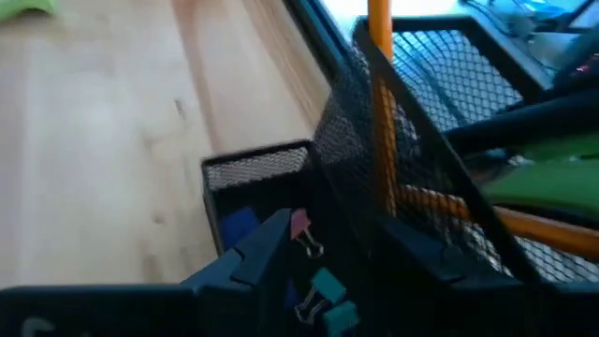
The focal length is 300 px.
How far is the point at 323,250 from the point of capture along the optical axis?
0.152 m

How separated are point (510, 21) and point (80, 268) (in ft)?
9.875

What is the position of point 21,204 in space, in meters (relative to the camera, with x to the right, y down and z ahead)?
(-0.129, 0.016, 0.138)

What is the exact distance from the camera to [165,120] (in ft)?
0.590

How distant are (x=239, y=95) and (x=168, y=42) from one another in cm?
6.7

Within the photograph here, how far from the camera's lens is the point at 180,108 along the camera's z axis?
7.36 inches

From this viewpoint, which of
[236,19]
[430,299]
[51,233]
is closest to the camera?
[430,299]

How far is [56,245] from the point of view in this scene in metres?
0.133

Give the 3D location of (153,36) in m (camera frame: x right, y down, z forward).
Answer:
(-0.107, -0.093, 0.214)

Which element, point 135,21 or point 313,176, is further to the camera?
point 135,21

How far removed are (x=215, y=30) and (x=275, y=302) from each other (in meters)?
0.219

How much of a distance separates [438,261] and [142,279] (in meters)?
0.124

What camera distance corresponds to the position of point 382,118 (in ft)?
0.359

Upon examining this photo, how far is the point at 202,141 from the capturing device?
17.8 centimetres

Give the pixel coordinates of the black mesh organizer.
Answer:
(422, 112)

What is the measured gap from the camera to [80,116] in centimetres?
16.8

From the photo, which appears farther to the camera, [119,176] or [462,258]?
[119,176]

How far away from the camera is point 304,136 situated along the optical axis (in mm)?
199
